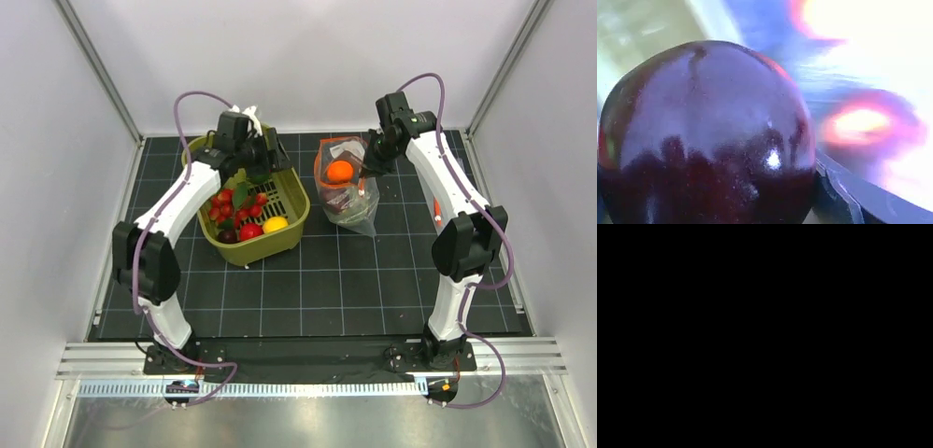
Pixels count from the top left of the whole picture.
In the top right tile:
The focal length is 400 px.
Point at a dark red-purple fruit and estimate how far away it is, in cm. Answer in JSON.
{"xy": [707, 143], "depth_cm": 9.2}
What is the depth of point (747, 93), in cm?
9.7
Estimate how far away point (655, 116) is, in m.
0.10
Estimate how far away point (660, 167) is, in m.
0.09
